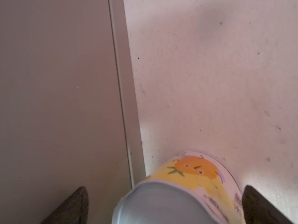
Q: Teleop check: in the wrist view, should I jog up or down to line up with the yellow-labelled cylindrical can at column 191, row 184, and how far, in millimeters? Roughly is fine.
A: up 10 millimeters
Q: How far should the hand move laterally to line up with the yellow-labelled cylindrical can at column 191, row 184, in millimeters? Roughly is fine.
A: right 17 millimeters
